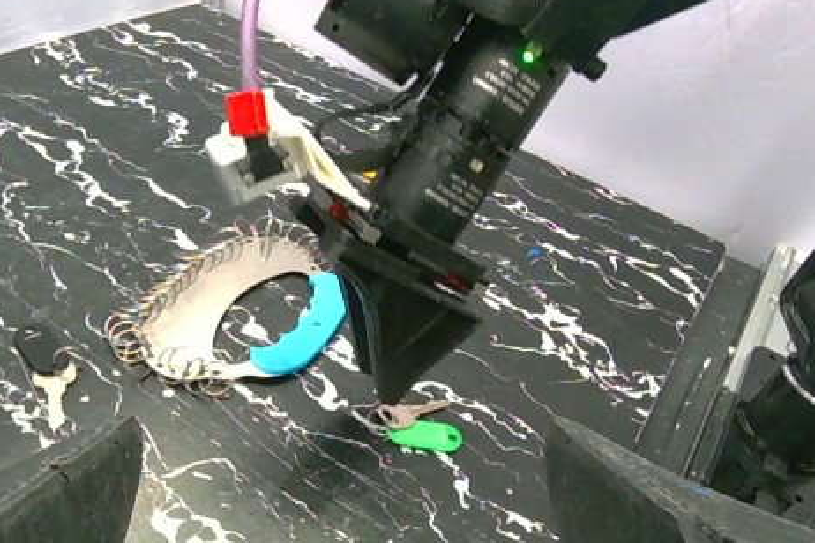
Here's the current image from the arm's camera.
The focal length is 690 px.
> In a horizontally flipped copy of this photo, which side of the green tag seen at 427,434 would the key seen at 52,385 be on: right or left?
Right.
> Suppose the green tag seen at 427,434 and the key seen at 52,385 trade spots. Would the green tag seen at 427,434 then be the one farther right in the image?
No.
